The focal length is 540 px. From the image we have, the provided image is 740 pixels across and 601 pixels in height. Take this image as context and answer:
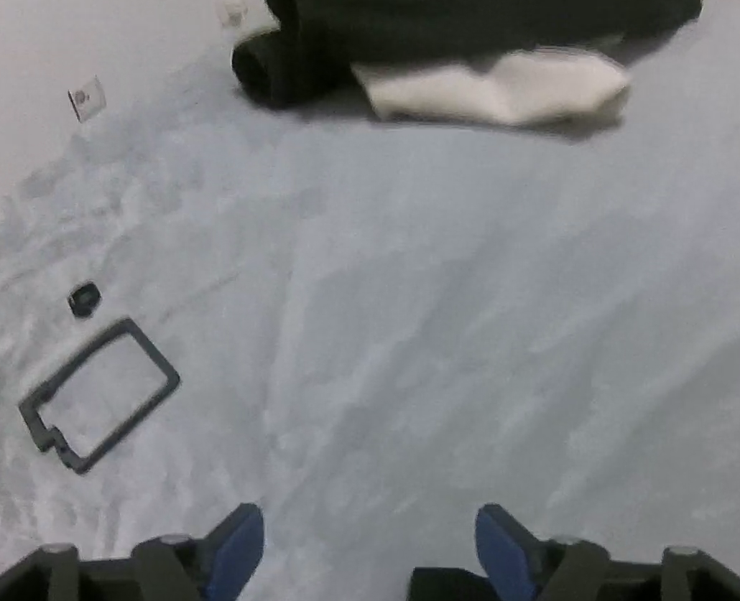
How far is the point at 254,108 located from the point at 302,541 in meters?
0.454

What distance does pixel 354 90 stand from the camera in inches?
21.42

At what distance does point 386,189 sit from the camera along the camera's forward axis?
425 millimetres

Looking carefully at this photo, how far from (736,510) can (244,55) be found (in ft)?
1.896

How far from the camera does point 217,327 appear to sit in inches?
14.00

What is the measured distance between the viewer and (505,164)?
1.416 ft

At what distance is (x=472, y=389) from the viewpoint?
0.298 meters

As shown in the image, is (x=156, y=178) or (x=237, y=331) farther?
(x=156, y=178)

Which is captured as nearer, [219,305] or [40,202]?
[219,305]

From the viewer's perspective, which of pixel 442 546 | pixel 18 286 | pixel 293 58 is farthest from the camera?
pixel 293 58

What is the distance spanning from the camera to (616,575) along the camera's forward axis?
0.273 ft

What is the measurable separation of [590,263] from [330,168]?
0.228m

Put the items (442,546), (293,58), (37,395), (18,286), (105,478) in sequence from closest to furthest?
(442,546)
(105,478)
(37,395)
(18,286)
(293,58)

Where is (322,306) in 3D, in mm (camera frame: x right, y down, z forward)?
(-31, 4, 353)

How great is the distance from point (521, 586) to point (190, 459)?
241 mm

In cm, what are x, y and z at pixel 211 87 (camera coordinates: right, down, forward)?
(-18.8, -26.4, 60.1)

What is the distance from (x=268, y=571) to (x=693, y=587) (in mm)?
220

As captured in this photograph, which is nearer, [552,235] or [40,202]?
[552,235]

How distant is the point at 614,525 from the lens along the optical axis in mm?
233

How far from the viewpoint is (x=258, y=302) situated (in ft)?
1.193

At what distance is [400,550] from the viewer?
0.243 meters

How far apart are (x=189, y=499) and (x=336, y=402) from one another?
0.102 metres

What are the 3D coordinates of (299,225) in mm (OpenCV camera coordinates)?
(-54, -58, 411)
